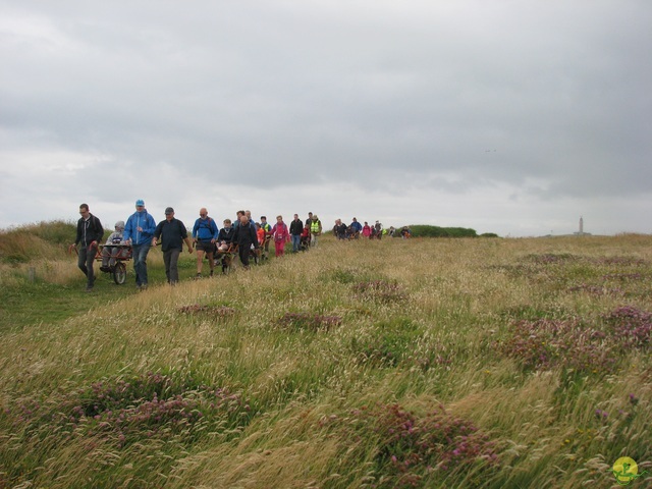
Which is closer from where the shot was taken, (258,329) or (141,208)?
(258,329)

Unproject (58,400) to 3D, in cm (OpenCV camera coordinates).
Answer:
(-212, 124, 424)

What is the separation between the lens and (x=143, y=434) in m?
3.90

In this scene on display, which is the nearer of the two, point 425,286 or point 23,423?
point 23,423

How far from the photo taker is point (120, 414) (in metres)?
4.08

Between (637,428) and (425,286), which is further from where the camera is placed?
(425,286)

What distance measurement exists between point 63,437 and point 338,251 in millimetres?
20970

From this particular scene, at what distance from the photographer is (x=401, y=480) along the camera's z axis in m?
3.31

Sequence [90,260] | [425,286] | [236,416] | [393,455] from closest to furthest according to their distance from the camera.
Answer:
[393,455] → [236,416] → [425,286] → [90,260]

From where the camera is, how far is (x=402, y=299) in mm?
9273

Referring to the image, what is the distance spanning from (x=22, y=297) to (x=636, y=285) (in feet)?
44.6

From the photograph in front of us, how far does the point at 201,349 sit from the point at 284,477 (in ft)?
8.37

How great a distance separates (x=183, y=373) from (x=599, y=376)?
389cm

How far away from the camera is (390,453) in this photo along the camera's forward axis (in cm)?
368

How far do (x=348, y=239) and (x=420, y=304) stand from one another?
31394 mm

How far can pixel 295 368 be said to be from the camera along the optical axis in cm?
516

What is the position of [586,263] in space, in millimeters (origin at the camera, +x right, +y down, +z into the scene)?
(8053, 583, 16562)

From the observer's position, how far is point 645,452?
356 centimetres

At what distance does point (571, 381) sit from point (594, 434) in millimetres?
1164

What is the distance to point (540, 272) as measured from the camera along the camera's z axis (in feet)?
45.6

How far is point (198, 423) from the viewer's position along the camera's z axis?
391cm

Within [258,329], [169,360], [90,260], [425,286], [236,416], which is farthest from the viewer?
[90,260]

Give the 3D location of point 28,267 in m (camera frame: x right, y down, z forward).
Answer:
(-9.32, 0.72, 16.75)
